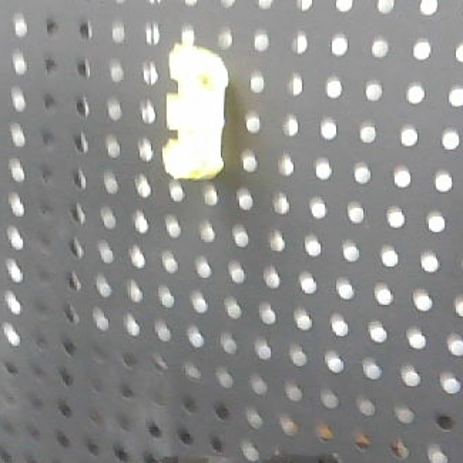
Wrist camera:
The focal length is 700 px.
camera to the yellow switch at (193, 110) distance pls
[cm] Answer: 27.6 centimetres.
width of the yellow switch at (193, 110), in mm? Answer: 23 millimetres.
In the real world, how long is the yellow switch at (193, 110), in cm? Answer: 5.3 centimetres.
